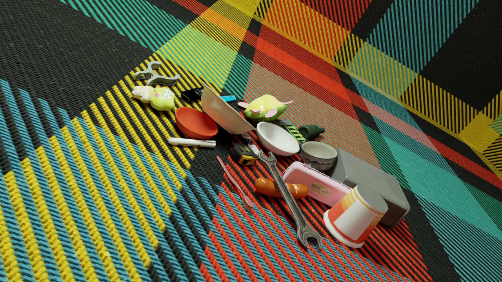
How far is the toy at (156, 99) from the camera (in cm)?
95.5
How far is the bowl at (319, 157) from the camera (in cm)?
113.3
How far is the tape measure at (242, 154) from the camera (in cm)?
96.0
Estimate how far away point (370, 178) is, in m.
1.069
